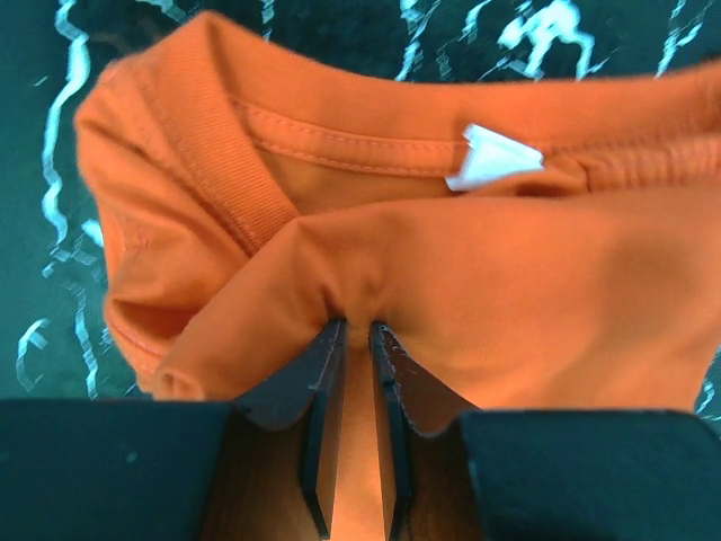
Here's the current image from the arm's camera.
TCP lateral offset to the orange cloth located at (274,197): left: 2.4cm
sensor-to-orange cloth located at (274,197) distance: 12.8cm
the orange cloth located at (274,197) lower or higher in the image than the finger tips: higher
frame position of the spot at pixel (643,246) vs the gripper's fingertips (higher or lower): higher
